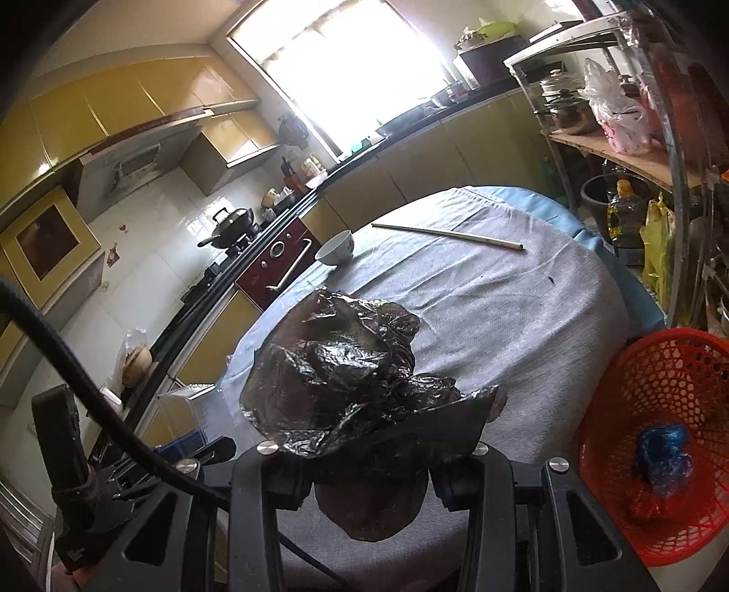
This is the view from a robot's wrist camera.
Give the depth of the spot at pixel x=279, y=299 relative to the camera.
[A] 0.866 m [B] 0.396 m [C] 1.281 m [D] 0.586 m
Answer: A
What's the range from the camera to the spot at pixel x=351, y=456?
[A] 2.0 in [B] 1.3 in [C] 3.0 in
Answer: C
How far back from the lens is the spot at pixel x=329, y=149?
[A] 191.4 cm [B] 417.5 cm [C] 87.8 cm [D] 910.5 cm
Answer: A
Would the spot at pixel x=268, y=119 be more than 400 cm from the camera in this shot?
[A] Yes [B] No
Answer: B
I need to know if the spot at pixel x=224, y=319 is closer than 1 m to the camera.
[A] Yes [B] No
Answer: A
